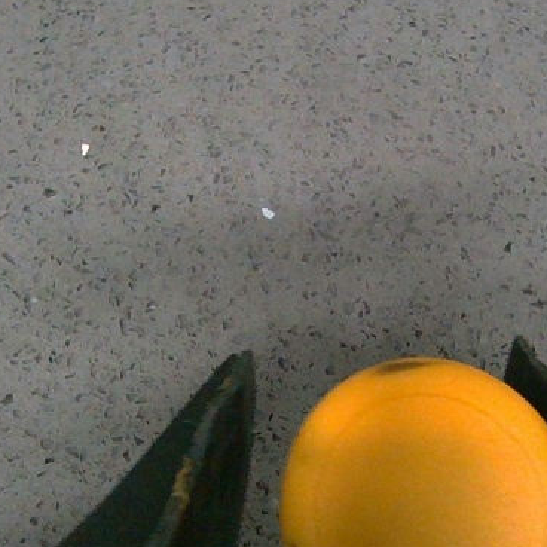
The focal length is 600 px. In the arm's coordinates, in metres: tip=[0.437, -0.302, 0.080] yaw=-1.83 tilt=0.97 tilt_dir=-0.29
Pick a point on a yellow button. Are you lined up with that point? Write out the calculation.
Yellow button: pixel (433, 477)
Where the gripper would land if lowered vertically: (366, 365)
Error right in the picture ≈ 0.004 m
Error up in the picture ≈ -0.020 m
Picture right, in the arm's axes = (cos(yaw), sin(yaw)) = (cos(-1.83), sin(-1.83)) = (-0.256, -0.967)
Picture up, in the arm's axes = (-sin(yaw), cos(yaw)) = (0.967, -0.256)
Move = error right × picture right + error up × picture up = 0.004 × (-0.256, -0.967) + (-0.020) × (0.967, -0.256) = (-0.020, 0.001) m
Goal = tip + move = (0.437, -0.302) + (-0.020, 0.001) = (0.417, -0.301) m
Distance to move = √((-0.020)² + 0.001²) = 0.02002 m
Lined up (within 0.02 m)? 0.02002 ≥ 0.02, so no
